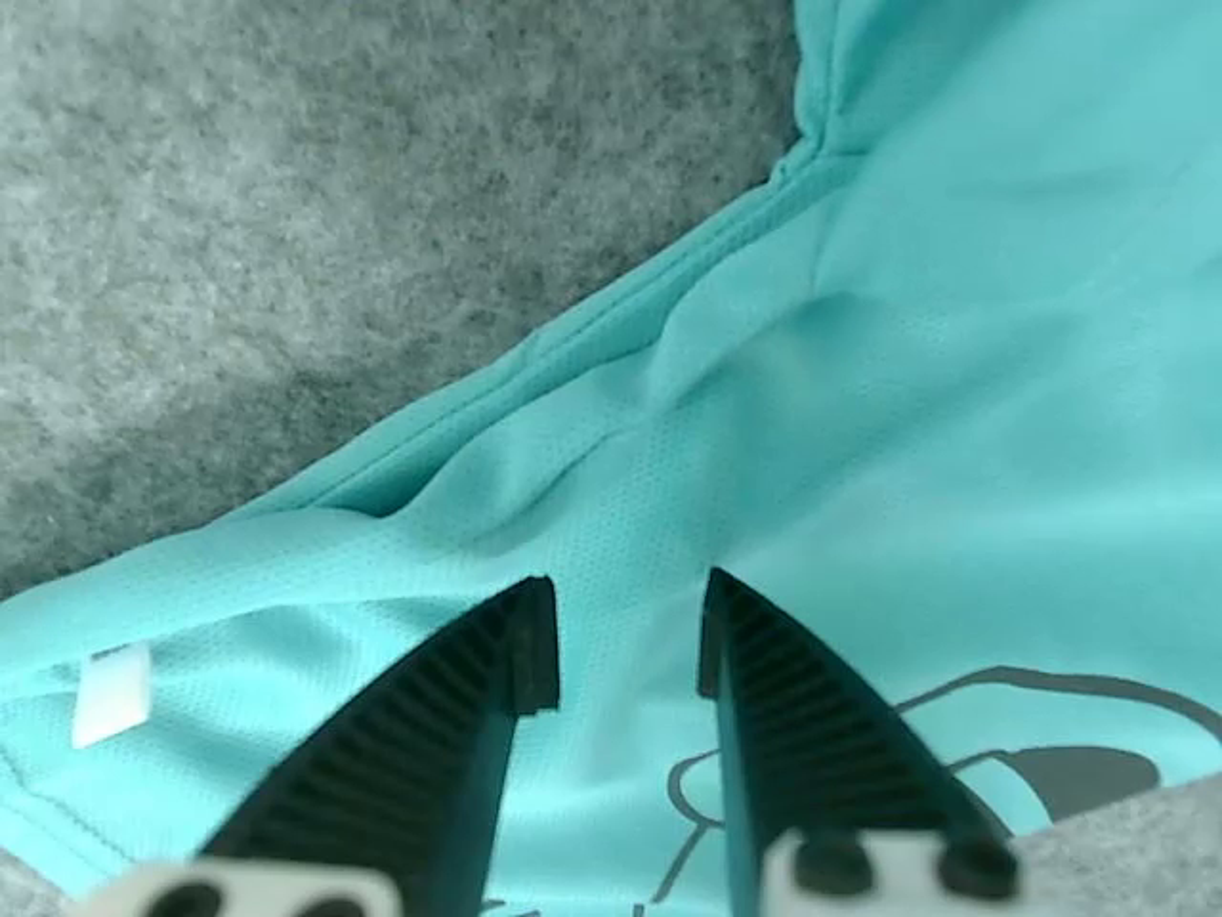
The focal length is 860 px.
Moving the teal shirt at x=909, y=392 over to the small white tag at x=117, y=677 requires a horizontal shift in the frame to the left.
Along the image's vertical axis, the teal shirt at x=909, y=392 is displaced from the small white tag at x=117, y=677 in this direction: up.
